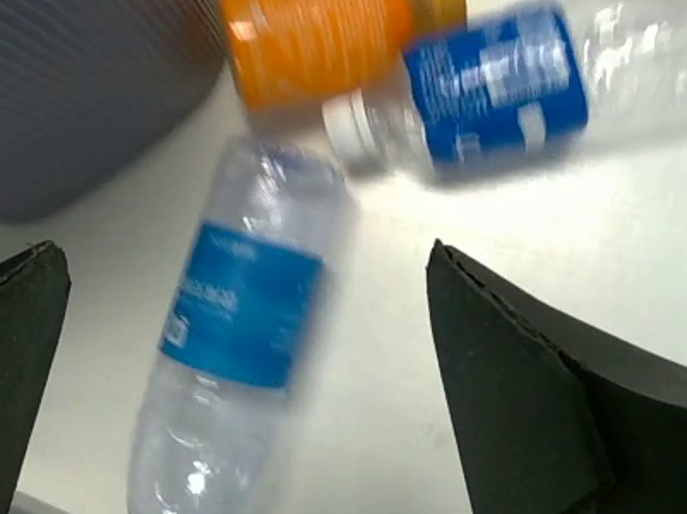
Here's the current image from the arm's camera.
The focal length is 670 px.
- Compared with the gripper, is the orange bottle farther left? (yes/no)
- no
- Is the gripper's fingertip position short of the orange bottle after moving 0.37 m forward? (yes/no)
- no
